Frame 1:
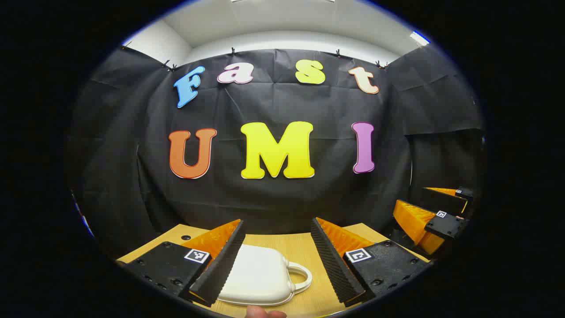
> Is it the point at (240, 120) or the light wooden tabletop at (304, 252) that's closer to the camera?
light wooden tabletop at (304, 252)
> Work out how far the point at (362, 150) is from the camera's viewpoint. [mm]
657
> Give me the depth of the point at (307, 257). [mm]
417
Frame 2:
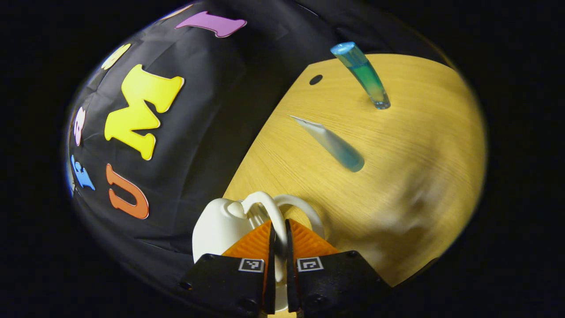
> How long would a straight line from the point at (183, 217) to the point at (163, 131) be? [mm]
483
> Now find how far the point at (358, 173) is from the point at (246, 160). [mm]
412
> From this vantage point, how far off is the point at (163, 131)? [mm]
356
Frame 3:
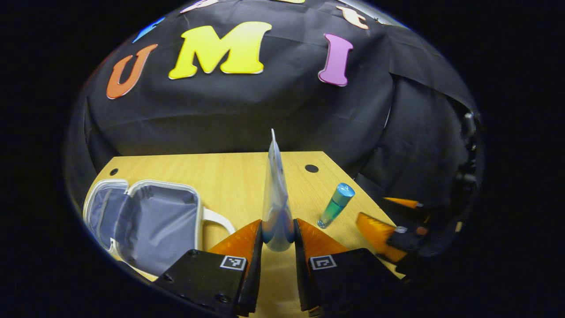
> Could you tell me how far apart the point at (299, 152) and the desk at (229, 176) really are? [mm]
325
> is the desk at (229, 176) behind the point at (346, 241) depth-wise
yes
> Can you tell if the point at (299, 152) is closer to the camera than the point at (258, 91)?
no
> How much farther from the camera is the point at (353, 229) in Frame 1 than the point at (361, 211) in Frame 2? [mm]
433
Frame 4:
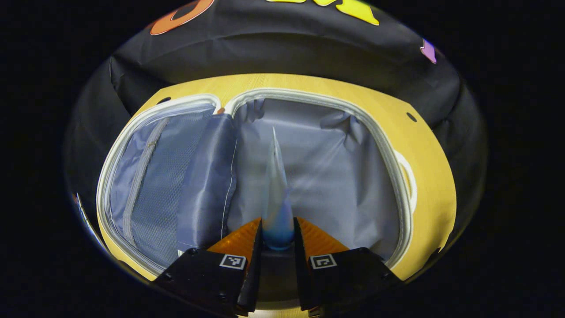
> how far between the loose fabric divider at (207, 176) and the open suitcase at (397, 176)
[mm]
199
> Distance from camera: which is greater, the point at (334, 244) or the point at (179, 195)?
point at (179, 195)
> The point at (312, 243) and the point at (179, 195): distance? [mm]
136
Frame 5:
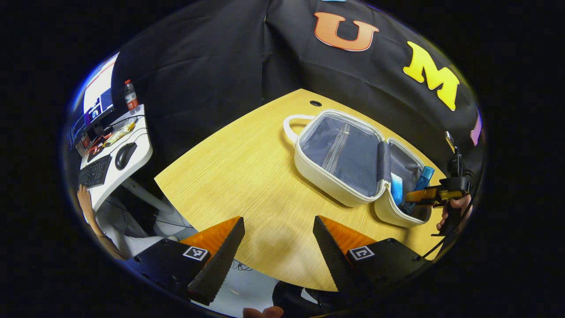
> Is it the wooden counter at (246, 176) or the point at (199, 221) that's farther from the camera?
wooden counter at (246, 176)
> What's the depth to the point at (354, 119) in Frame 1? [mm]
666
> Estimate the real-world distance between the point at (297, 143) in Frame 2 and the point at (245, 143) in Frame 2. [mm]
260
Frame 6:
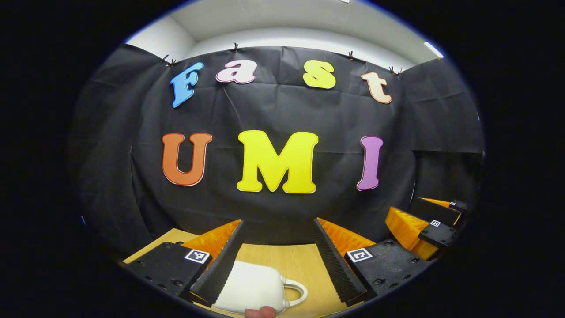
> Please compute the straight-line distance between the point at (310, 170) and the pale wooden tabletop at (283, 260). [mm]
486
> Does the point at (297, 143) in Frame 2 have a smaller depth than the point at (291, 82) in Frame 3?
yes
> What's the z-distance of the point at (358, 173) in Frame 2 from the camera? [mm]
193
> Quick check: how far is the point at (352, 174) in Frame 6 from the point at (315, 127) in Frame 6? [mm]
295
